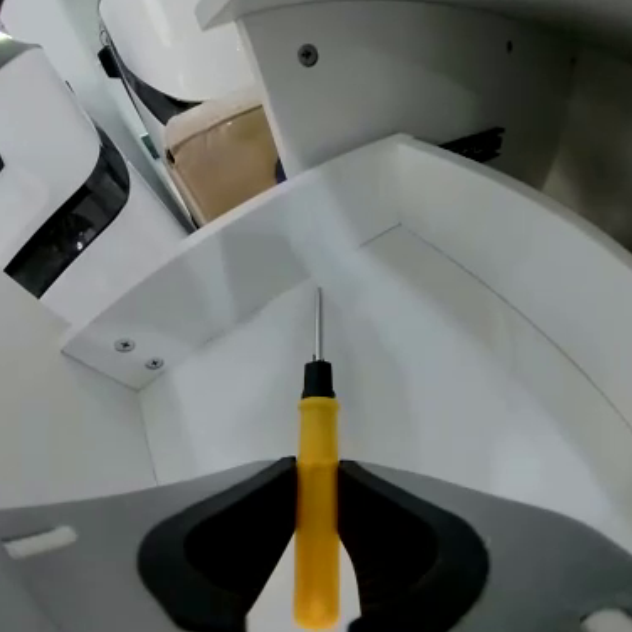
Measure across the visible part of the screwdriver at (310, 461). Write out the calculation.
Physical size ≈ 1.8 cm
Edge pixels: (296, 461), (338, 462)
Size in the image = √((338 - 296)² + (462 - 461)²) = 42 px
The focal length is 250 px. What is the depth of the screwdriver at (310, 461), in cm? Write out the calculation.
Distance = focal length × physical size / size in the image = 250 × 1.8 / 42 = 10.7 cm
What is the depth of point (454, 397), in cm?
13.3
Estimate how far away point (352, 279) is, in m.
0.188
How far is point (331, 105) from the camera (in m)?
0.139
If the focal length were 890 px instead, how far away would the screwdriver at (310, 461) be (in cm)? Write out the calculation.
Distance = focal length × physical size / size in the image = 890 × 1.8 / 42 = 38.1 cm
